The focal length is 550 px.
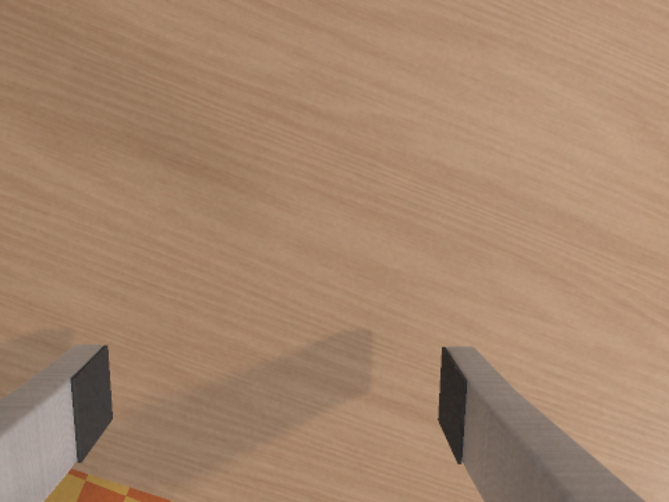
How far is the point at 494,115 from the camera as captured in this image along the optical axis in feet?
0.618

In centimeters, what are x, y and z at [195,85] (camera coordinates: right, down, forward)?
(-4.6, -5.4, 18.0)

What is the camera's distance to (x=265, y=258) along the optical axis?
0.630 ft

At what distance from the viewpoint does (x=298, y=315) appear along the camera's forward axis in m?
0.197

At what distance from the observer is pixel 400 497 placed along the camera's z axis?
213 millimetres

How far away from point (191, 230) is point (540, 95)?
12.6cm

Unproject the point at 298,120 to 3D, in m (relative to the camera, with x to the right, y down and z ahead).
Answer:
(-0.012, -0.043, 0.184)

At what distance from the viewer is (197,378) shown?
0.652ft

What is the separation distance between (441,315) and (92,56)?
14.7 cm

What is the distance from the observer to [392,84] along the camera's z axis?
18.4 cm

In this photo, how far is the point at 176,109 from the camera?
181 millimetres

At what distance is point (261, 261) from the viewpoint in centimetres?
19.2

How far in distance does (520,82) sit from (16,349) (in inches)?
7.75

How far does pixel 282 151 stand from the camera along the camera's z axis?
7.32 inches

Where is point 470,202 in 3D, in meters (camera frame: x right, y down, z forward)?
(0.047, -0.017, 0.193)

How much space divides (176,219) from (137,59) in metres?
0.053
